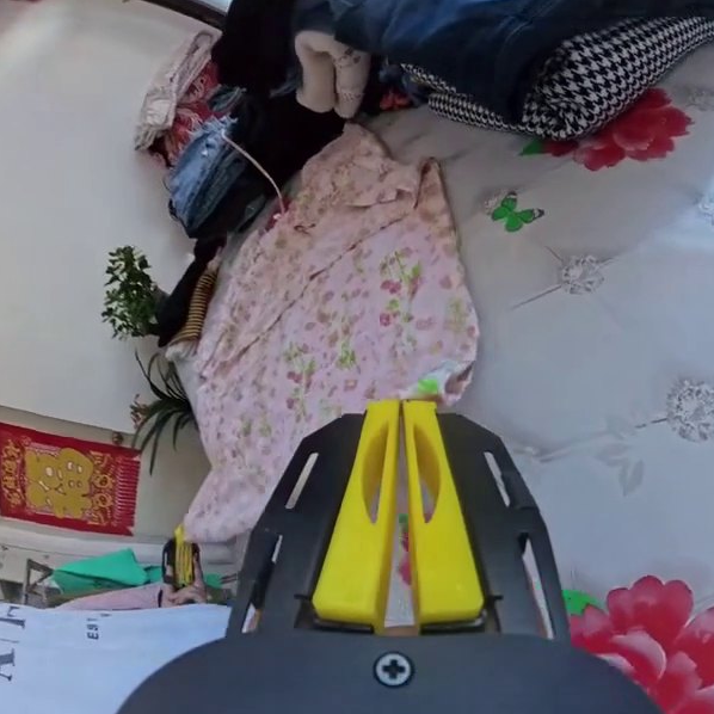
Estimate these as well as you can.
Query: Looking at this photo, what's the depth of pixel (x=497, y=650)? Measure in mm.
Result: roughly 37 millimeters
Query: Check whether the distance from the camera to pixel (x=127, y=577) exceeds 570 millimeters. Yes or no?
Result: yes
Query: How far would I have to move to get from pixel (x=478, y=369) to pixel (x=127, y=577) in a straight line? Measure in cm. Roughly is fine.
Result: roughly 158 centimeters
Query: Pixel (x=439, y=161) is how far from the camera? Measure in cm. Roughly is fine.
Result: roughly 43 centimeters
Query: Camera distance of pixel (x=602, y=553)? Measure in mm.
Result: roughly 160 millimeters
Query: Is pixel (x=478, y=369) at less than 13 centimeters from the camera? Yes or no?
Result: no
